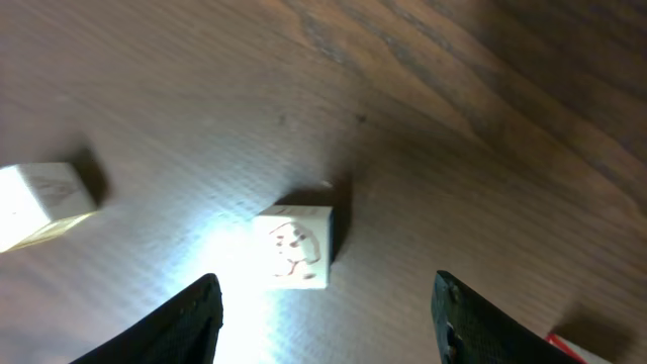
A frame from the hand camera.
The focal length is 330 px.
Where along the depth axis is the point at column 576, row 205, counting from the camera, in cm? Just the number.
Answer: 15.4
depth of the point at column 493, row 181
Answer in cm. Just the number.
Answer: 15.7
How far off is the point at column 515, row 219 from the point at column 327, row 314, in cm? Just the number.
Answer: 10.3
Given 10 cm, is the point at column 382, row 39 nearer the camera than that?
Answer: no
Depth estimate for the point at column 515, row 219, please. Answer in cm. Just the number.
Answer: 15.7
